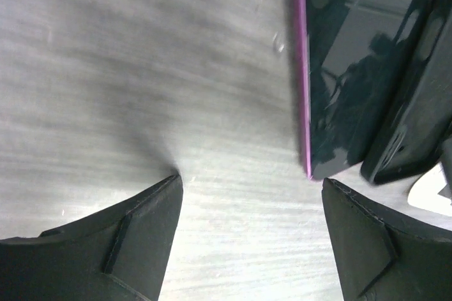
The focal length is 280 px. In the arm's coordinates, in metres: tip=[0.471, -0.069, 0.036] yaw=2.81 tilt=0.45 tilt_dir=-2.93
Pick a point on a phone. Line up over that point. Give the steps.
Phone: pixel (343, 90)
Going straight down, the gripper lands at: (241, 167)
Error right in the picture ≈ 0.054 m
Error up in the picture ≈ 0.042 m
Picture right, in the arm's axes = (cos(yaw), sin(yaw)) = (cos(2.81), sin(2.81)) = (-0.946, 0.326)
Picture up, in the arm's axes = (-sin(yaw), cos(yaw)) = (-0.326, -0.946)
Move = error right · picture right + error up · picture up = 0.054 · (-0.946, 0.326) + 0.042 · (-0.326, -0.946) = (-0.065, -0.022) m
Target = tip + move = (0.471, -0.069) + (-0.065, -0.022) = (0.406, -0.091) m
Distance to move = √((-0.065)² + (-0.022)²) = 0.069 m
Lined up before moving (within 0.02 m)? 0.069 ≥ 0.02, so no
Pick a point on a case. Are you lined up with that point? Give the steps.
Case: pixel (445, 78)
Going straight down, the gripper lands at: (241, 167)
Error right in the picture ≈ 0.121 m
Error up in the picture ≈ 0.042 m
Picture right, in the arm's axes = (cos(yaw), sin(yaw)) = (cos(2.81), sin(2.81)) = (-0.946, 0.326)
Picture up, in the arm's axes = (-sin(yaw), cos(yaw)) = (-0.326, -0.946)
Move = error right · picture right + error up · picture up = 0.121 · (-0.946, 0.326) + 0.042 · (-0.326, -0.946) = (-0.128, 0.000) m
Target = tip + move = (0.471, -0.069) + (-0.128, 0.000) = (0.343, -0.069) m
Distance to move = √((-0.128)² + 0.000²) = 0.128 m
Lined up (within 0.02 m)? 0.128 ≥ 0.02, so no
